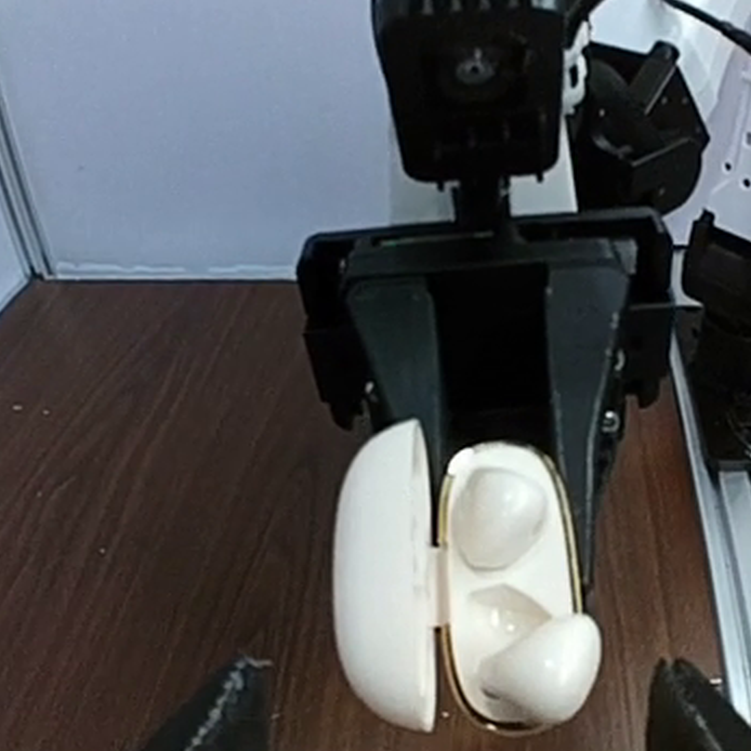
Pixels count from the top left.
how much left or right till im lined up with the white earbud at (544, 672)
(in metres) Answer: Maybe 0.013 metres right.
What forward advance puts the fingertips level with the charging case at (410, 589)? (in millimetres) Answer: 16 millimetres more.
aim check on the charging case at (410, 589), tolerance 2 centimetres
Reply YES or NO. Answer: YES
